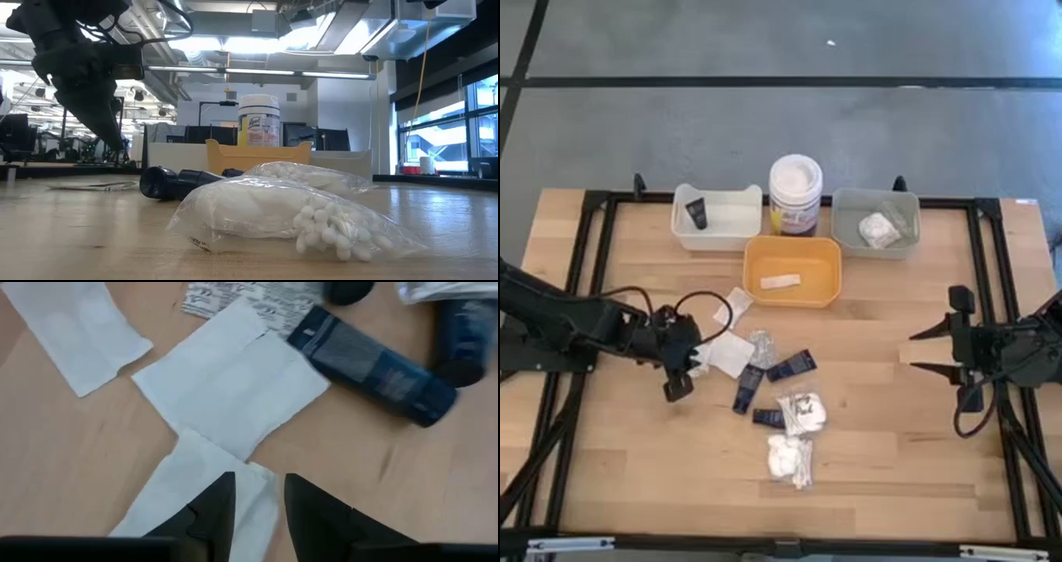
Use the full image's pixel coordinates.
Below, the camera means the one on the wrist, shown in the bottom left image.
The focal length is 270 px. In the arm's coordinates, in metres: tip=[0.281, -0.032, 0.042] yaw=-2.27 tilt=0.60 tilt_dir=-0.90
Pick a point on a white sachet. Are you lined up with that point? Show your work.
White sachet: pixel (183, 477)
Spot straight below the gripper: (240, 489)
Error right in the picture ≈ -0.033 m
Error up in the picture ≈ 0.006 m
Picture right, in the arm's axes = (cos(yaw), sin(yaw)) = (cos(-2.27), sin(-2.27)) = (-0.644, -0.765)
Picture up, in the arm's axes = (-sin(yaw), cos(yaw)) = (0.765, -0.644)
Move = error right × picture right + error up × picture up = -0.033 × (-0.644, -0.765) + 0.006 × (0.765, -0.644) = (0.026, 0.021) m
Goal = tip + move = (0.281, -0.032) + (0.026, 0.021) = (0.307, -0.011) m
Length of the move = √(0.026² + 0.021²) = 0.033 m
Lined up (within 0.02 m)? 0.033 ≥ 0.02, so no
